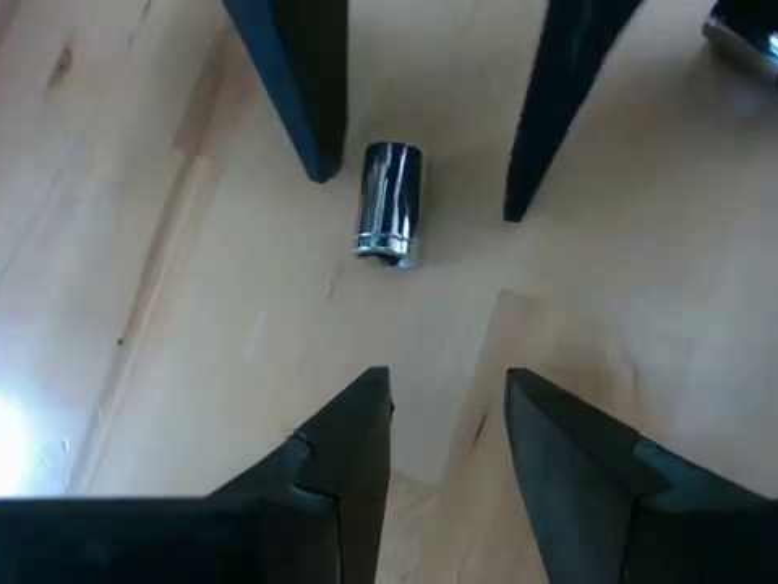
Input: In this picture, the socket is left of the gripper or right?
Output: left
Input: From the fingertips, how far forward (along the gripper axis) is the socket, in metres? No need to be exact. Digits only.
Output: 0.03
Input: What vertical correction in the tool frame aligns the tool tip with the socket, in metres? No need to be exact. Digits only. Positive means down.
Output: -0.03
